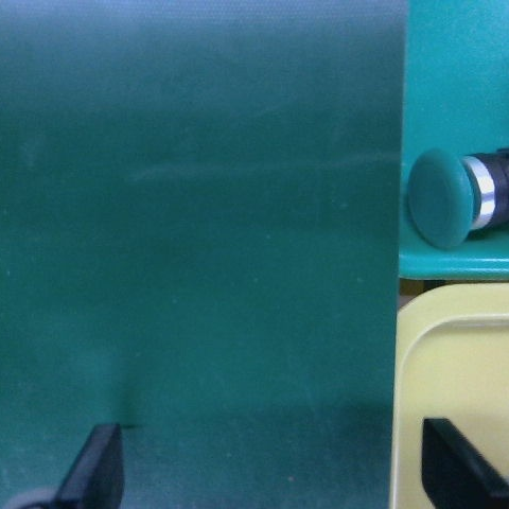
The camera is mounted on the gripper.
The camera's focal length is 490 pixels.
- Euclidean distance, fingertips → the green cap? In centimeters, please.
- 10.7 cm
